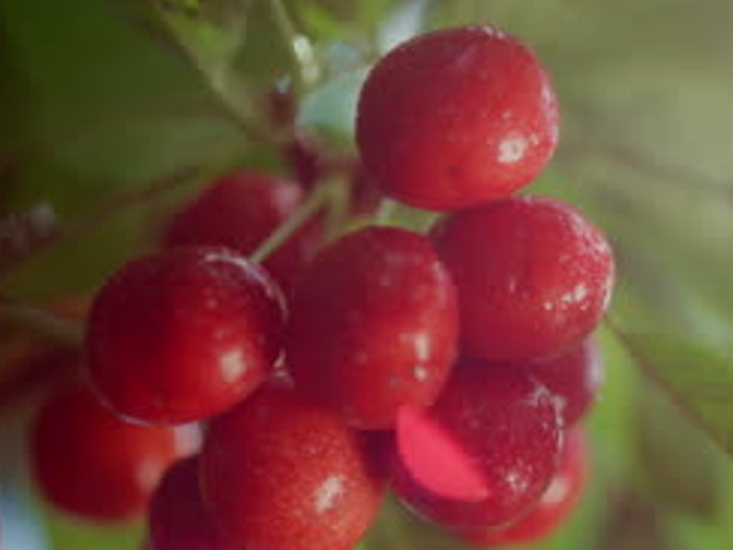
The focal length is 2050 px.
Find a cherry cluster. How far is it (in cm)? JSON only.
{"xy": [343, 353], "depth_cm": 20.7}
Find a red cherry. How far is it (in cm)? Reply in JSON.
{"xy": [374, 326], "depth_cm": 20.6}
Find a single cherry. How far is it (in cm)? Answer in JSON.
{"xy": [458, 118], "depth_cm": 21.2}
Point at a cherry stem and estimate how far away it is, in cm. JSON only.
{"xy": [295, 220], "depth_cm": 23.5}
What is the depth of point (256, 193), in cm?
23.9
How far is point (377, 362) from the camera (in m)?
0.206
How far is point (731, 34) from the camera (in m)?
0.318
